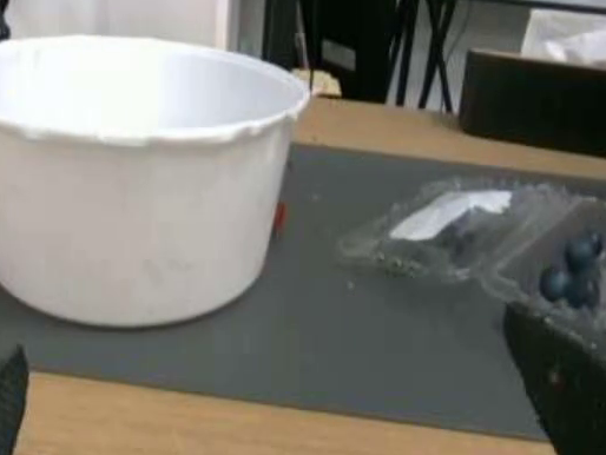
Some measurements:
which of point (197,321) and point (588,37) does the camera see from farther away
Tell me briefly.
Point (588,37) is more distant.
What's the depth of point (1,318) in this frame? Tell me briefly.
292 mm, roughly.
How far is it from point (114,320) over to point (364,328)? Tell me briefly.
The distance is about 146 mm.
